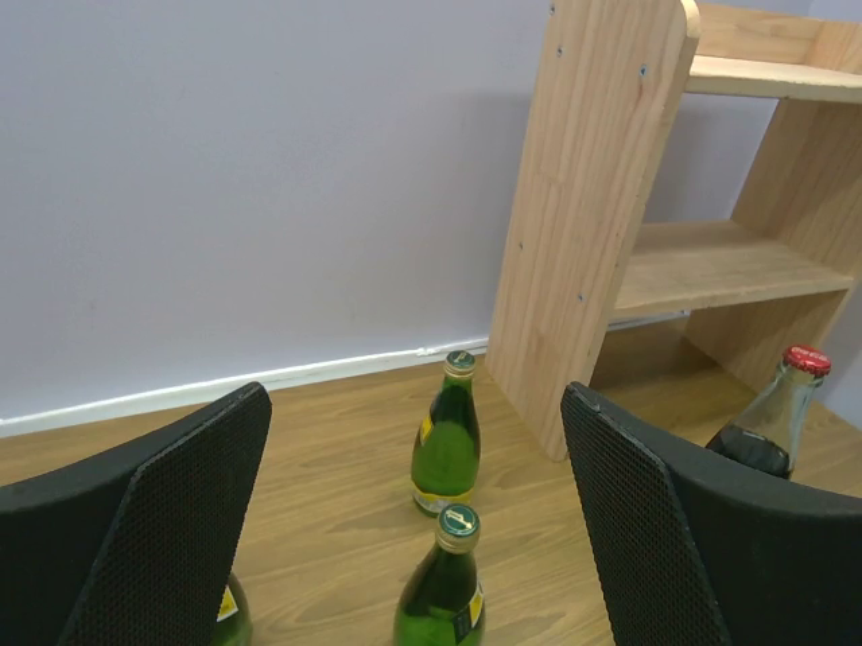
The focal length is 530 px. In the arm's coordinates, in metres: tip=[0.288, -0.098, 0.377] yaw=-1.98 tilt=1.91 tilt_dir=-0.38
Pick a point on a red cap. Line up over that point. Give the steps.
Red cap: pixel (803, 357)
Going straight down, the gripper lands: below the picture
Error right in the picture ≈ 0.258 m
Error up in the picture ≈ 0.169 m
Picture right, in the arm's axes = (cos(yaw), sin(yaw)) = (cos(-1.98), sin(-1.98)) = (-0.398, -0.917)
Picture up, in the arm's axes = (-sin(yaw), cos(yaw)) = (0.917, -0.398)
Move = error right × picture right + error up × picture up = 0.258 × (-0.398, -0.917) + 0.169 × (0.917, -0.398) = (0.052, -0.304) m
Goal = tip + move = (0.288, -0.098) + (0.052, -0.304) = (0.340, -0.402) m
Length of the move = √(0.052² + (-0.304)²) = 0.308 m
Lined up already (within 0.02 m)? 0.308 ≥ 0.02, so no
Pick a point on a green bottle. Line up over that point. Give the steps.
Green bottle: pixel (447, 447)
Going straight down, the gripper lands: below the picture
Error right in the picture ≈ 0.043 m
Error up in the picture ≈ 0.257 m
Picture right, in the arm's axes = (cos(yaw), sin(yaw)) = (cos(-1.98), sin(-1.98)) = (-0.398, -0.917)
Picture up, in the arm's axes = (-sin(yaw), cos(yaw)) = (0.917, -0.398)
Move = error right × picture right + error up × picture up = 0.043 × (-0.398, -0.917) + 0.257 × (0.917, -0.398) = (0.219, -0.142) m
Goal = tip + move = (0.288, -0.098) + (0.219, -0.142) = (0.507, -0.240) m
Length of the move = √(0.219² + (-0.142)²) = 0.261 m
Lined up already (within 0.02 m)? 0.261 ≥ 0.02, so no
